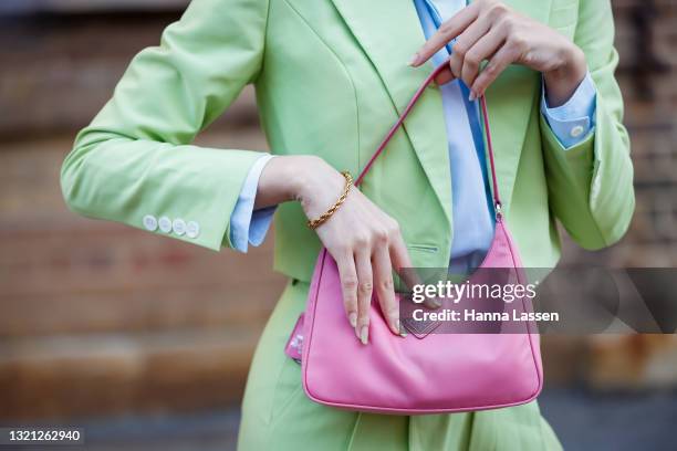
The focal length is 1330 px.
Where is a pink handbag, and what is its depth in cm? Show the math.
Location: (418, 353)
Endpoints: (292, 356), (534, 326)
Apparent size = √((534 - 292)² + (356 - 326)²) = 244 px
Actual size ≈ 21.7 cm
Distance = focal length · actual size / apparent size = 1330 · 21.7 / 244 = 118.3 cm
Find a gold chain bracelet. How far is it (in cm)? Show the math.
Location: (334, 206)
Endpoints: (313, 229), (352, 176)
Apparent size = √((352 - 313)² + (229 - 176)²) = 66 px
Actual size ≈ 5.9 cm
Distance = focal length · actual size / apparent size = 1330 · 5.9 / 66 = 118.9 cm
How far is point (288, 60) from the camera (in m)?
1.251
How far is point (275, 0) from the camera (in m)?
1.246
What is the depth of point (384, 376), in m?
1.177
